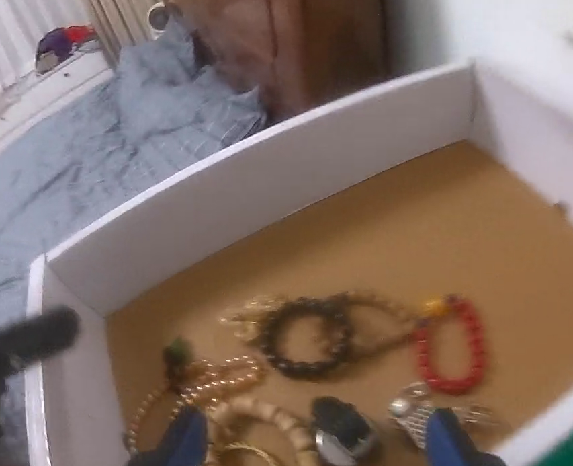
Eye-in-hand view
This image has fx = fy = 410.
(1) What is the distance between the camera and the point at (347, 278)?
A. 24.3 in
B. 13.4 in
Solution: B.
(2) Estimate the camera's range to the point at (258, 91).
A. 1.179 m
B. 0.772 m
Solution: B.
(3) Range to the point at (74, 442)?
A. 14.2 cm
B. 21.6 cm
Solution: B.
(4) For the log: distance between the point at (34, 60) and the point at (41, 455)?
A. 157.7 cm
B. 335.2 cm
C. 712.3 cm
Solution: B.
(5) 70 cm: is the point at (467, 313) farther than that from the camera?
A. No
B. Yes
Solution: A.
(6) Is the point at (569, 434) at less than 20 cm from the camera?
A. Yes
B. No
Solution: A.
